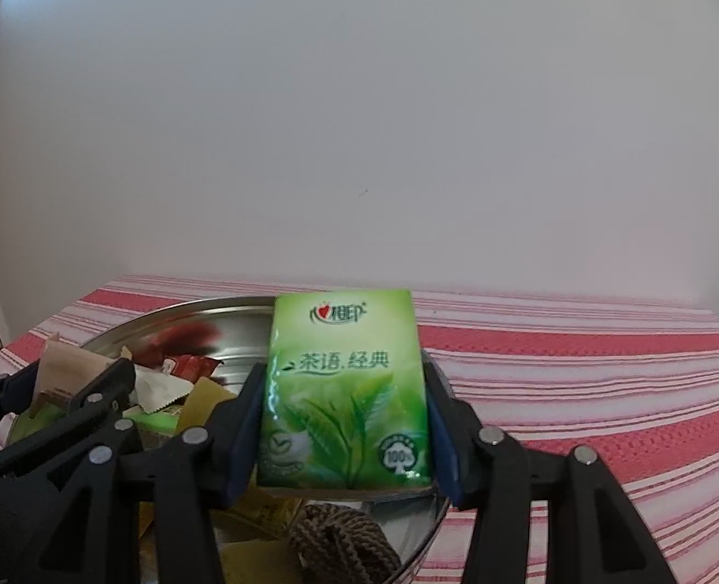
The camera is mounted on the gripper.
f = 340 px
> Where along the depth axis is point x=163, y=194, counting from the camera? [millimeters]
about 487 millimeters
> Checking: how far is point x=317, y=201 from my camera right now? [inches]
about 18.2 inches
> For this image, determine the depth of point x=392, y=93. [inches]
about 15.1 inches
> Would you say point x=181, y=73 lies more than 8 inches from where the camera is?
yes
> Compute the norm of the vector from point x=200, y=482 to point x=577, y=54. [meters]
about 0.565 meters
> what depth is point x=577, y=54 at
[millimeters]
about 308 millimeters
